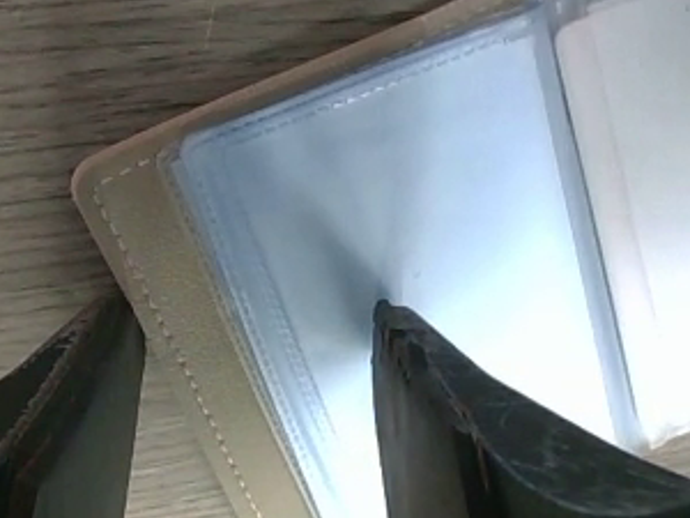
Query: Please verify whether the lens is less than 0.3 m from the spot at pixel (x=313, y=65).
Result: Yes.
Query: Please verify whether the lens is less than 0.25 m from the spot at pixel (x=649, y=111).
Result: Yes.
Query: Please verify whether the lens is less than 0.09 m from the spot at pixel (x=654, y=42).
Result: No.
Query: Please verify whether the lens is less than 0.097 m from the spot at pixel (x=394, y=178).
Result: No.
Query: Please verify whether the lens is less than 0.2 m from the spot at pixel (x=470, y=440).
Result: Yes.
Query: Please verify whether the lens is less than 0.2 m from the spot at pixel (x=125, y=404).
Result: Yes.
